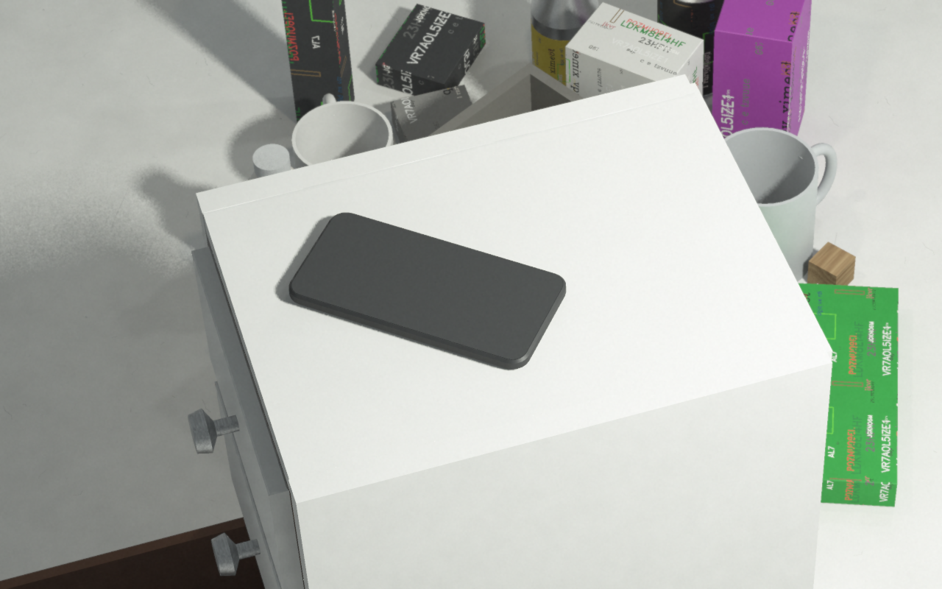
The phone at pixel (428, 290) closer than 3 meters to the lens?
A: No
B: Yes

B

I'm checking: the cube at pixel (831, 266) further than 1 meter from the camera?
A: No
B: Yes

B

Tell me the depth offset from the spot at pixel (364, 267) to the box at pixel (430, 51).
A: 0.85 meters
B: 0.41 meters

A

